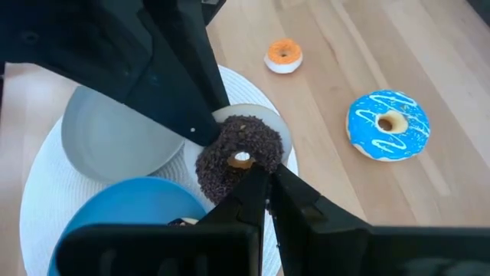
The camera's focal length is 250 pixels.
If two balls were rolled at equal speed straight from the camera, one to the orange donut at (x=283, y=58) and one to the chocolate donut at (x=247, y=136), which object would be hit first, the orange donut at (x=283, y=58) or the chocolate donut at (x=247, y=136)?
The chocolate donut.

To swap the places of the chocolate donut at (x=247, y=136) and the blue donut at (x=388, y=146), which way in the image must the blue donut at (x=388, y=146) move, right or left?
Left.

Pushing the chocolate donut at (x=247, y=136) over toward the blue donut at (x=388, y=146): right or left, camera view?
Right.

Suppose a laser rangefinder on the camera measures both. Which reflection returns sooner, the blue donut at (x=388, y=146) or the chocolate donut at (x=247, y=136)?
The chocolate donut.

